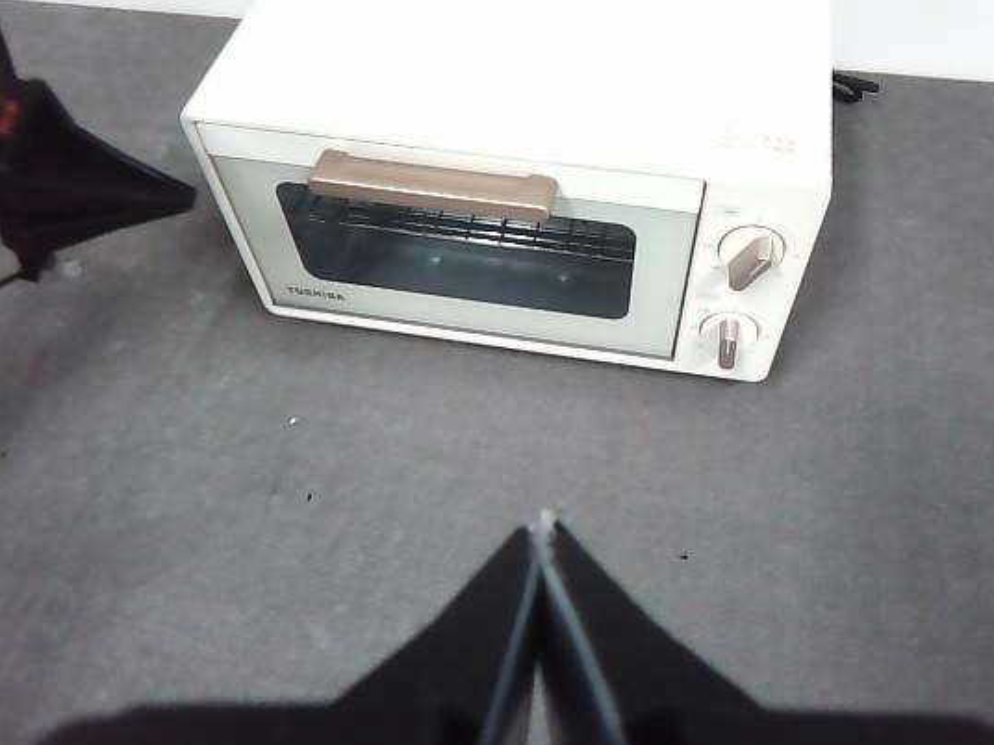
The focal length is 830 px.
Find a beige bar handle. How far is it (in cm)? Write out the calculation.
Location: (349, 176)
Endpoints: (315, 171), (552, 200)
Size in the image = sqrt((552 - 315)**2 + (200 - 171)**2) = 239 px
Physical size ~ 13.0 cm
Depth = focal length * physical size / size in the image = 830 * 13.0 / 239 = 45.1 cm
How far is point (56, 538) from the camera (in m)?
0.53
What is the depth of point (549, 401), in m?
0.60
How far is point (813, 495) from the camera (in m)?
0.56
